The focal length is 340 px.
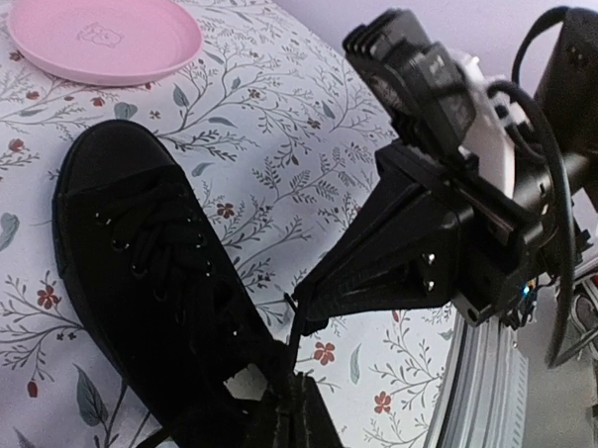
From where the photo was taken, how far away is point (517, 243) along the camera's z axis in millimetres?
119

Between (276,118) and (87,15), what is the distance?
237 mm

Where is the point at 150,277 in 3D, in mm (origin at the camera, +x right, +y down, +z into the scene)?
(-66, 24, 141)

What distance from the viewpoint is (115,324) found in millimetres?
131

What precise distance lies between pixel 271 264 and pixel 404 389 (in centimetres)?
14.7

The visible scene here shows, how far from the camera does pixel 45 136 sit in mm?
182

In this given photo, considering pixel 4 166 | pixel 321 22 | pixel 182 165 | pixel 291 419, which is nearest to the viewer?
pixel 291 419

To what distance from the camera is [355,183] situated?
1.149 ft

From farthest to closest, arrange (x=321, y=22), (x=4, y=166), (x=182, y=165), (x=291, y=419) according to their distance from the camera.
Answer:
1. (x=321, y=22)
2. (x=182, y=165)
3. (x=4, y=166)
4. (x=291, y=419)

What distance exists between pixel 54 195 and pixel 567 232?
218mm

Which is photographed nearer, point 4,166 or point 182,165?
point 4,166

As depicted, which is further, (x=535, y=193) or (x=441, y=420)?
(x=441, y=420)

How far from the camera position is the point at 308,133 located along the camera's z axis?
353mm

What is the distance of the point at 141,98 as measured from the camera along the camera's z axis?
0.25 metres

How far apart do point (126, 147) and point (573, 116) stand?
0.766ft

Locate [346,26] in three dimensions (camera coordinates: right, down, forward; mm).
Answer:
(91, -373, 559)

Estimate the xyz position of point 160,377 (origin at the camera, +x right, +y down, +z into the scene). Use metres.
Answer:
(-0.059, 0.067, 0.127)

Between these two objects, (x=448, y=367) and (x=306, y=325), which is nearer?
(x=306, y=325)

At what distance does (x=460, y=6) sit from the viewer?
0.45 meters

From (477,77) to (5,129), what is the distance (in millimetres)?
274

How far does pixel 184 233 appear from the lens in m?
0.15

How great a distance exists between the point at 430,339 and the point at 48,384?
0.30 meters

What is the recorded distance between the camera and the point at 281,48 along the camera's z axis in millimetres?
440
